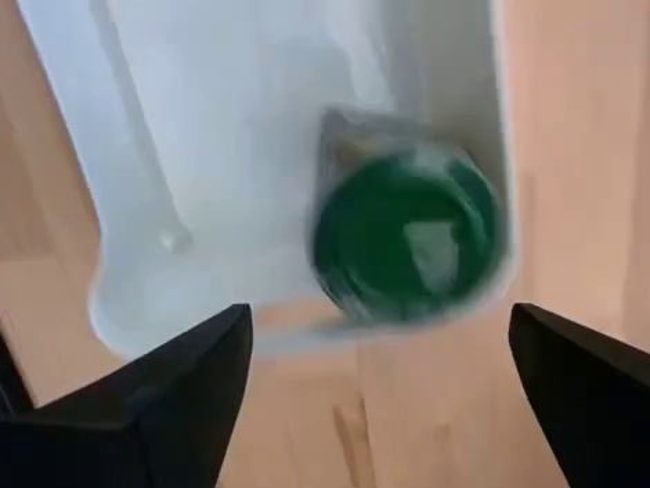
Looking at the image, does the white tray @ (197, 82) sit to the right of the end effector? Write 1 for yes and 0 for no.

0

Using the camera on the wrist, should the hand be nudged up or down to point right at the white tray @ (197, 82)?

up

How far forward until the jaws are level with the white tray @ (197, 82) in millimetres? Digits only.

107

